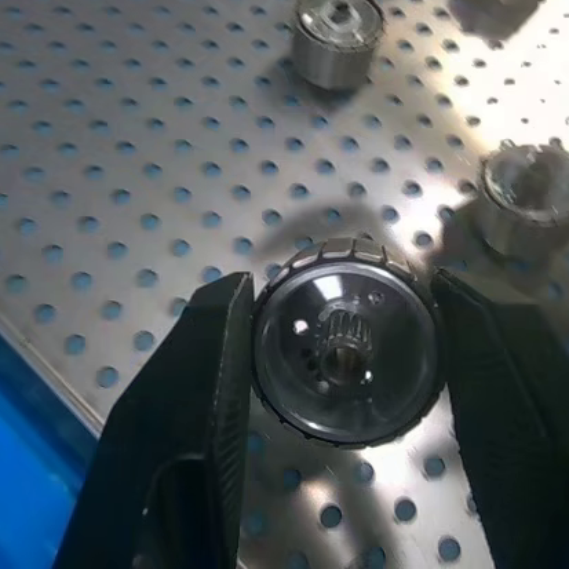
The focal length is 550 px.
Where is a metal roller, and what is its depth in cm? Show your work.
Pixel: (340, 24)
Edge pixels: (293, 34), (378, 43)
Size in the image = √((378 − 293)² + (43 − 34)²) = 85 px
Physical size ≈ 3.2 cm
Distance = focal length × physical size / size in the image = 550 × 3.2 / 85 = 20.7 cm
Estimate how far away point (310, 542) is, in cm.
15.0
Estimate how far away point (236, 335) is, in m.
0.09
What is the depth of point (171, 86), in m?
0.23
